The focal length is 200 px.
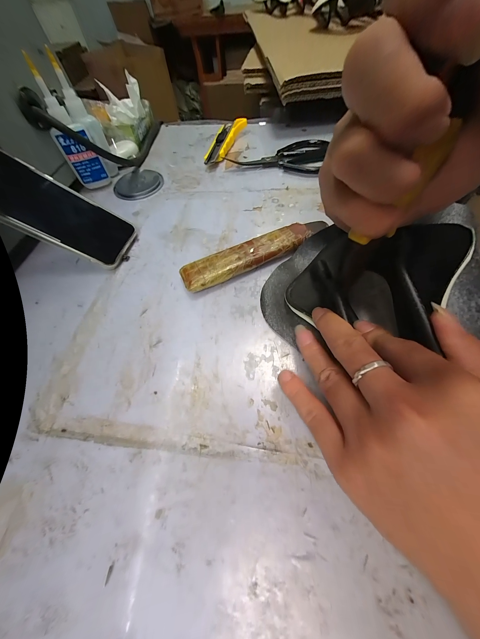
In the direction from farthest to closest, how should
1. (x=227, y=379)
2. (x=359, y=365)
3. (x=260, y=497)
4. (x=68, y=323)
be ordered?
1. (x=68, y=323)
2. (x=227, y=379)
3. (x=260, y=497)
4. (x=359, y=365)

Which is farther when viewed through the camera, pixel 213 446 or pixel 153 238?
pixel 153 238

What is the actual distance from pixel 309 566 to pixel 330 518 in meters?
0.029

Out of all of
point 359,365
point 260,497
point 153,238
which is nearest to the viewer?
point 359,365

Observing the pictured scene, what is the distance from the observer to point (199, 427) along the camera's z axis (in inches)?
6.58

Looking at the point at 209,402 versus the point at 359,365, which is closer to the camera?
the point at 359,365

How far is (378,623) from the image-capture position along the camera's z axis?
114 mm

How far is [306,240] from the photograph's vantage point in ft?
0.772

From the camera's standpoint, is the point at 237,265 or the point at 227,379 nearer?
the point at 227,379

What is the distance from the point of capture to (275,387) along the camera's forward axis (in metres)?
0.179

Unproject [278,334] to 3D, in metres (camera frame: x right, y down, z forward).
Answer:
(0.037, 0.015, 0.198)

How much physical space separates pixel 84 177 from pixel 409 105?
1.401 feet

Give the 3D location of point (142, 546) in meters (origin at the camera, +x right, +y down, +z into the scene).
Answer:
(-0.064, 0.149, 0.135)

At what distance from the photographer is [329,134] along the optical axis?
15.04 inches

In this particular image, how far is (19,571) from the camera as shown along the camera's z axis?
13.3 cm

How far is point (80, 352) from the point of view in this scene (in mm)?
204

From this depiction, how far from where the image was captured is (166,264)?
25.4 cm

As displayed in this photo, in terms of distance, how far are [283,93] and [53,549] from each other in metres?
0.603

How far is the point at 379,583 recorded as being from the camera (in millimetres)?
122

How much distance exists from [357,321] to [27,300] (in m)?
0.354

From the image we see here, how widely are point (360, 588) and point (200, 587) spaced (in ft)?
0.314

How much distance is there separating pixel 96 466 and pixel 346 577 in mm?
184

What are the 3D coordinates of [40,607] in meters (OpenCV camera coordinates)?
(-0.122, 0.177, 0.126)
